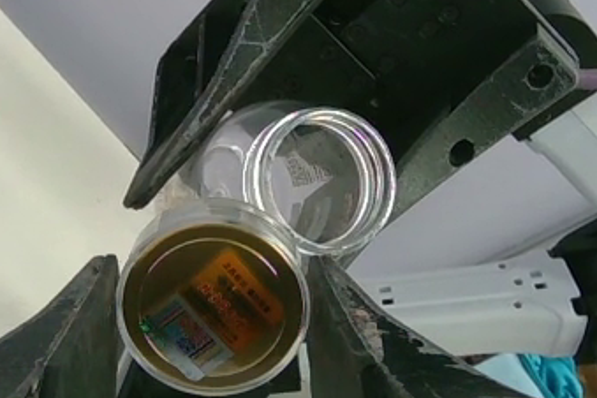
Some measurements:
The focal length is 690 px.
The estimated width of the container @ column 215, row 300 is 3.7 centimetres.
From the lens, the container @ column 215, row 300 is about 13.6 centimetres away.
